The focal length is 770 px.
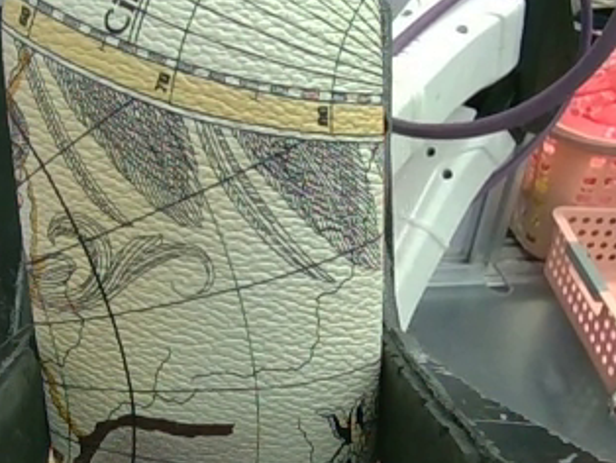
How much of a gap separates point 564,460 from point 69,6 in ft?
0.294

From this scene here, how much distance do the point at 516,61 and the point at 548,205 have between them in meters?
0.420

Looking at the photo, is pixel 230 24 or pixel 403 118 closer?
pixel 230 24

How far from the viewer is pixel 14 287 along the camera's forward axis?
0.168 metres

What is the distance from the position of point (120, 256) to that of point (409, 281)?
0.417 metres

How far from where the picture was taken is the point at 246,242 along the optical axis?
4.69 inches

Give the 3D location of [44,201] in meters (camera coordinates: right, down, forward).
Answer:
(-0.041, -0.005, 0.116)

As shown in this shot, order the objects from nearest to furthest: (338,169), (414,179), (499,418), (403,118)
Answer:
(499,418) → (338,169) → (403,118) → (414,179)

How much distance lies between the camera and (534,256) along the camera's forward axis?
91.8 cm

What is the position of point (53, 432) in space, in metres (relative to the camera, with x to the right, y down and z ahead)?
(-0.044, 0.035, 0.129)

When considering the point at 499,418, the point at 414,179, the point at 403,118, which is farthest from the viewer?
the point at 414,179

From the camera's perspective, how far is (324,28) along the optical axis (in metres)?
0.118

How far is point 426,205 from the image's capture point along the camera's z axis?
515mm

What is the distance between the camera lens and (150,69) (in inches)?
4.43

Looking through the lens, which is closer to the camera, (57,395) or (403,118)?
(57,395)

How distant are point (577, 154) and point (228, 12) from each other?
774 mm

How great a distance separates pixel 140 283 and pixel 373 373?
0.043m

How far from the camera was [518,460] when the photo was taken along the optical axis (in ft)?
0.284

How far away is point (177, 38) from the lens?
112mm

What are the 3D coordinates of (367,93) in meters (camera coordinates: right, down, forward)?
(0.009, -0.022, 0.122)

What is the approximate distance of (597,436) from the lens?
71.1 cm

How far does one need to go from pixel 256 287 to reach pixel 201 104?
30 mm
